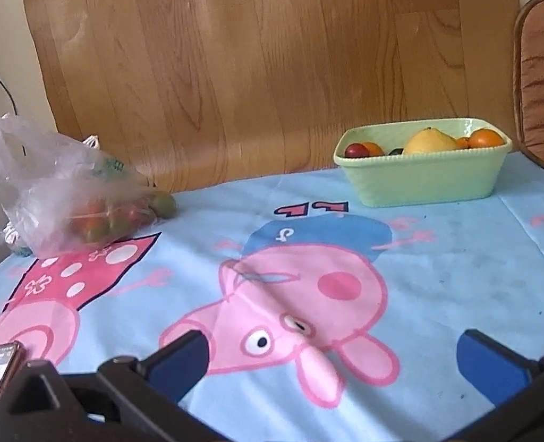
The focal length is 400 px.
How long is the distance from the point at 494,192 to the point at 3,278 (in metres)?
0.59

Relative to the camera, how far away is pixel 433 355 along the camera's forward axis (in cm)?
18.7

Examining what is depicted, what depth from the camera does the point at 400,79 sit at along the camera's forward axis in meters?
0.49

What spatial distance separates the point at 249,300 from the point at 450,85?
1.339 ft

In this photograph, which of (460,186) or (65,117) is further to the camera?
(65,117)

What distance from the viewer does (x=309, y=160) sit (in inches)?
21.63

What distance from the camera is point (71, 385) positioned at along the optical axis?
0.279ft

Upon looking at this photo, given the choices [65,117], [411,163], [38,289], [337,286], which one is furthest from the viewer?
[65,117]

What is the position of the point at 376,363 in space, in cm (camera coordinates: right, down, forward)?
(5.3, 7.5, 19.3)

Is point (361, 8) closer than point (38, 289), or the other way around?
point (38, 289)

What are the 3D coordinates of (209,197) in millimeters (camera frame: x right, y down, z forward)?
(-81, -30, 504)

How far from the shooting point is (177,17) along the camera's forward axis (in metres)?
0.51

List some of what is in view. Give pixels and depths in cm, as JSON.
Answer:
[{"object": "thin plastic bag", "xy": [62, 190], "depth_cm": 41.5}, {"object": "bench", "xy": [487, 260], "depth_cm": 24.5}, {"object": "green bowl", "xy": [421, 179], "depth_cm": 33.3}, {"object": "yellow fruit", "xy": [428, 140], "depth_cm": 34.0}]

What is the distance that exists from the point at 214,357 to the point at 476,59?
481mm

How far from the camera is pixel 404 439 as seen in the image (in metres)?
0.15

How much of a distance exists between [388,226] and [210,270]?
0.15 meters

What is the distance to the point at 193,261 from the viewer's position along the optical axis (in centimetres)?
34.3

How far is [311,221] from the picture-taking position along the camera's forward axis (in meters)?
0.37
